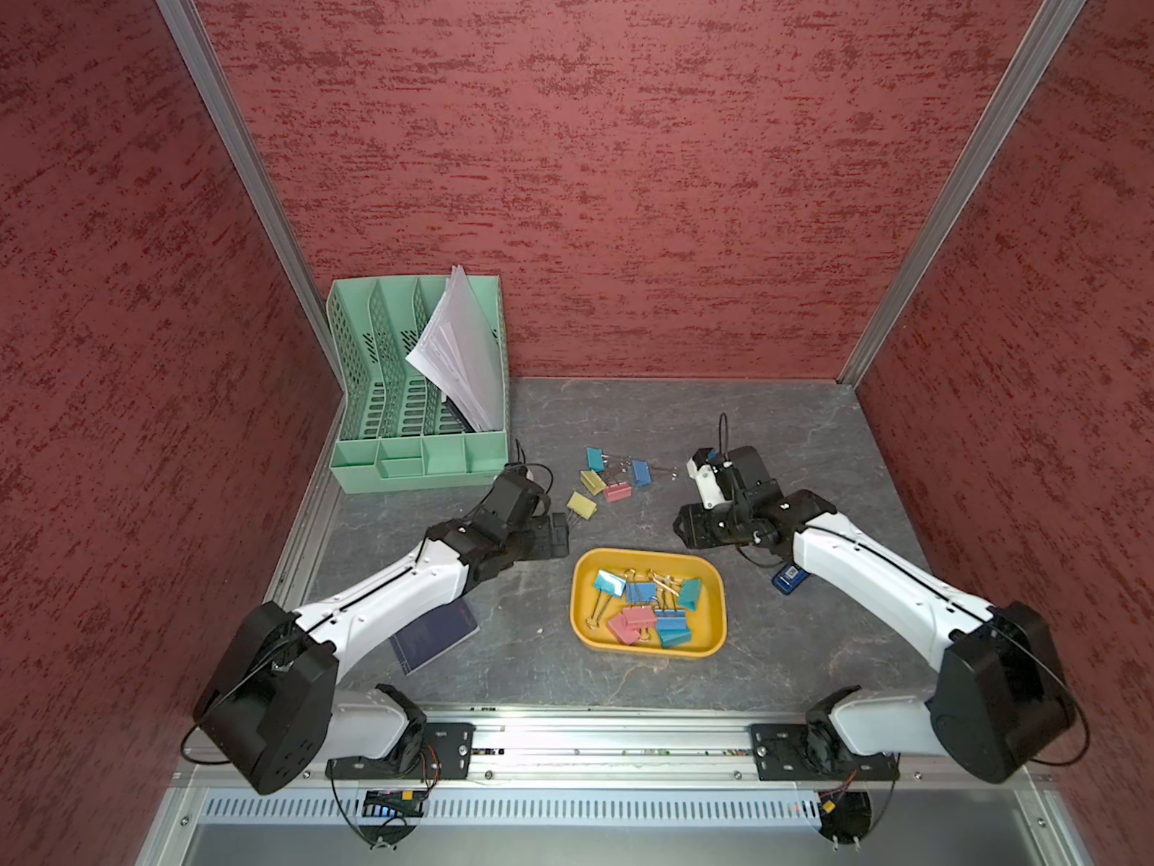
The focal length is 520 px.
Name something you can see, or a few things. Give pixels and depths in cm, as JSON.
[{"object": "yellow binder clip in pile", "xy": [590, 480], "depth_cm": 104.0}, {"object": "green plastic file organizer", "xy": [420, 359], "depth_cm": 89.8}, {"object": "white paper stack", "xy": [461, 351], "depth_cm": 96.1}]
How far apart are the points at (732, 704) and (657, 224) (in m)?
0.82
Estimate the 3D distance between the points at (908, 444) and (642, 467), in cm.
54.2
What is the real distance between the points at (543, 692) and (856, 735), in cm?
42.9
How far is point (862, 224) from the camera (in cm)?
96.6
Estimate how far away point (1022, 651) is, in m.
0.42
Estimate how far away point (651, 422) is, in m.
1.16
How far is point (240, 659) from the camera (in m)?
0.44
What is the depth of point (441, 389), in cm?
93.3
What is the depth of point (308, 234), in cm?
98.3
